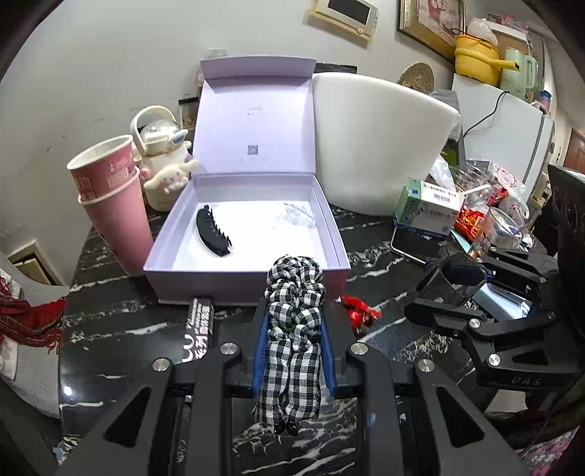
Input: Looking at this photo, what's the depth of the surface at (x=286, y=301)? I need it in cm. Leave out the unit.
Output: 10.6
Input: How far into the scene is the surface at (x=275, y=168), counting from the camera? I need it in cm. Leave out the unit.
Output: 37.5
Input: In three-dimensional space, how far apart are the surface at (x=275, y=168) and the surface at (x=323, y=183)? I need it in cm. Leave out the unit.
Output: 9.8
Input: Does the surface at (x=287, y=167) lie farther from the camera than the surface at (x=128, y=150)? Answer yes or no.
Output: yes
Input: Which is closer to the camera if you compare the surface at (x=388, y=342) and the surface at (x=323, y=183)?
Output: surface at (x=388, y=342)
